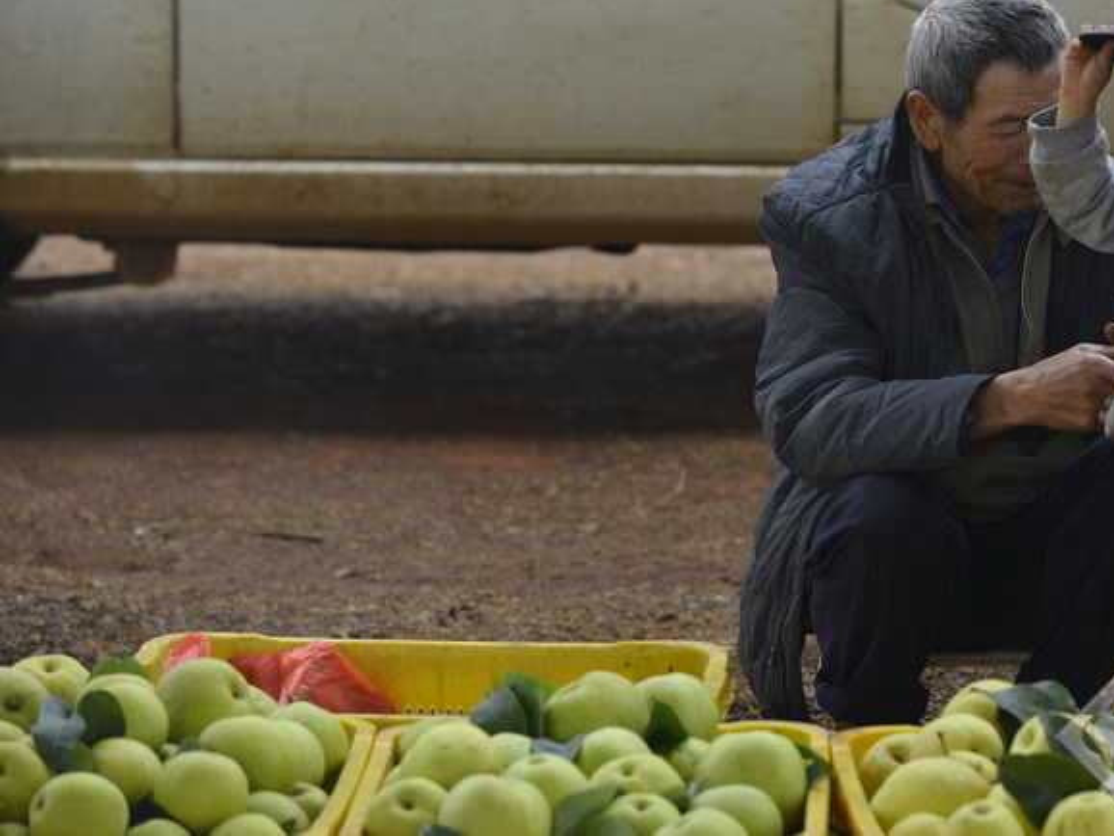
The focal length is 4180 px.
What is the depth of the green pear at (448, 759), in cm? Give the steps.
Endpoints: (396, 771), (491, 738)
Actual size ≈ 11.6 cm
Size in pixels = √((491 − 396)² + (771 − 738)²) = 101 px
Distance = focal length × actual size / size in pixels = 4180 × 11.6 / 101 = 480.1 cm
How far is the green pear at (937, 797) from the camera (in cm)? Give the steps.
Endpoints: (870, 808), (987, 780)
Actual size ≈ 13.6 cm
Size in pixels = √((987 − 870)² + (808 − 780)²) = 120 px
Distance = focal length × actual size / size in pixels = 4180 × 13.6 / 120 = 473.7 cm
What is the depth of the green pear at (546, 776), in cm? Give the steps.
Endpoints: (505, 769), (587, 786)
Actual size ≈ 9.4 cm
Size in pixels = √((587 − 505)² + (786 − 769)²) = 84 px
Distance = focal length × actual size / size in pixels = 4180 × 9.4 / 84 = 467.8 cm
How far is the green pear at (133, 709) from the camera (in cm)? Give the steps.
Endpoints: (81, 692), (167, 740)
Actual size ≈ 11.7 cm
Size in pixels = √((167 − 81)² + (740 − 692)²) = 98 px
Distance = focal length × actual size / size in pixels = 4180 × 11.7 / 98 = 499.0 cm
